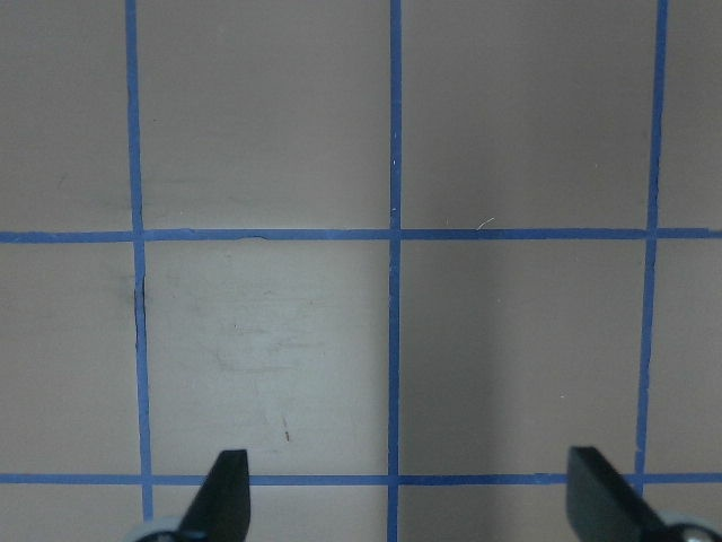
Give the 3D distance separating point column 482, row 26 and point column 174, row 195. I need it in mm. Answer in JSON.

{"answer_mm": 323}

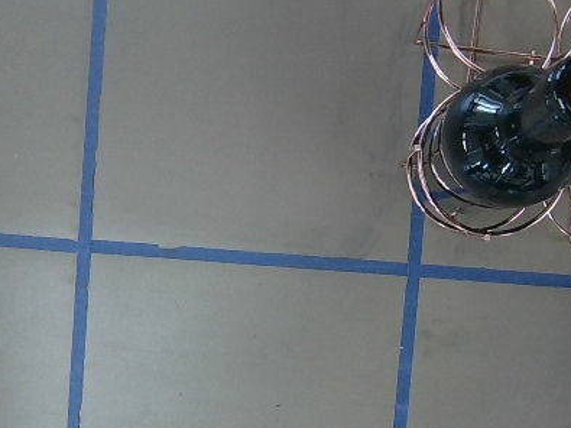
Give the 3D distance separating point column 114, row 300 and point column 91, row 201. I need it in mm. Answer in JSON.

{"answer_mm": 75}

